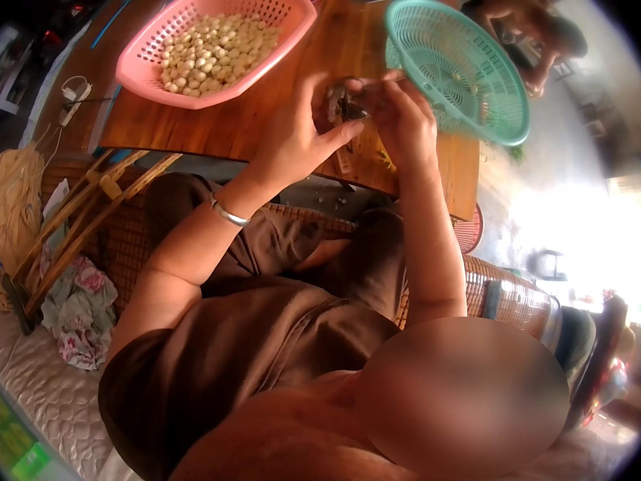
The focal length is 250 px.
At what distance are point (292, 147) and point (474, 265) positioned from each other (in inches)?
26.48

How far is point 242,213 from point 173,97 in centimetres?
17.7

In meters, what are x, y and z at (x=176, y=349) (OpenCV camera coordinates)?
(-0.135, 0.103, 0.186)

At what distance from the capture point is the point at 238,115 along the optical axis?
308 millimetres

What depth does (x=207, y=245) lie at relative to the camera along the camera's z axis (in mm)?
281

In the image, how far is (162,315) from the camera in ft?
0.734

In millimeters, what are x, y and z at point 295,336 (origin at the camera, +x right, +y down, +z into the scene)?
(-28, 110, 267)

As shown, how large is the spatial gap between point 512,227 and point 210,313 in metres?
1.589

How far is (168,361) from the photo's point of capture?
0.560 ft

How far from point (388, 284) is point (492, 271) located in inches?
19.05

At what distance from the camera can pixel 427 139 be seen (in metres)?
0.251

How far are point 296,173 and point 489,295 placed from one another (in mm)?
742

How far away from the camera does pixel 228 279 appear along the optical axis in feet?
1.485

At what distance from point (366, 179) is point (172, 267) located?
29.3cm

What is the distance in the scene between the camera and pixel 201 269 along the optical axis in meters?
0.309

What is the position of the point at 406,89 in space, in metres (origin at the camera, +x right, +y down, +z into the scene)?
(0.103, -0.177, 0.238)

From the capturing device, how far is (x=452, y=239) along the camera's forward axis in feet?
1.032

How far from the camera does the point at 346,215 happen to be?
0.984 meters
